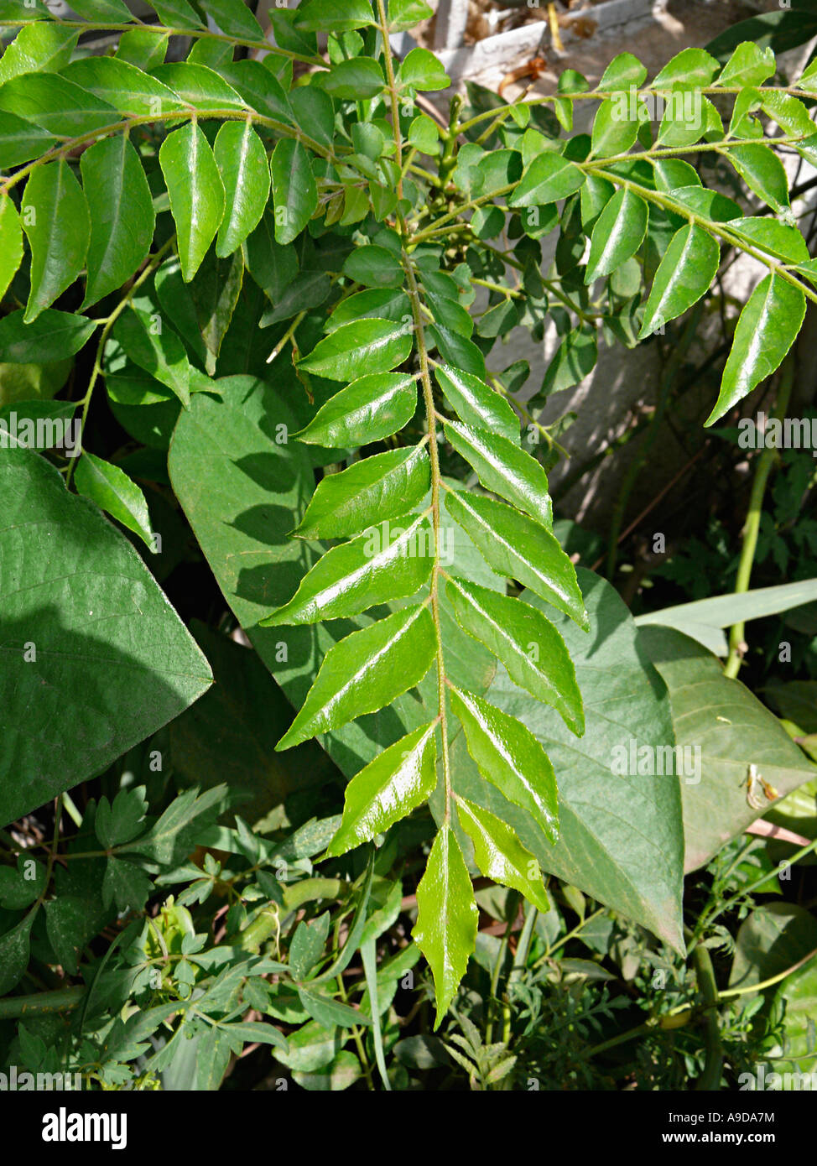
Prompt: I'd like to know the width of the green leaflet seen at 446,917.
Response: Probably around 0.5 inches.

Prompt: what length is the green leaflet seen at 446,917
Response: 1.6 inches.

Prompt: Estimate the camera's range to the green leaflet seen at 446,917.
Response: Maybe 9.1 inches.

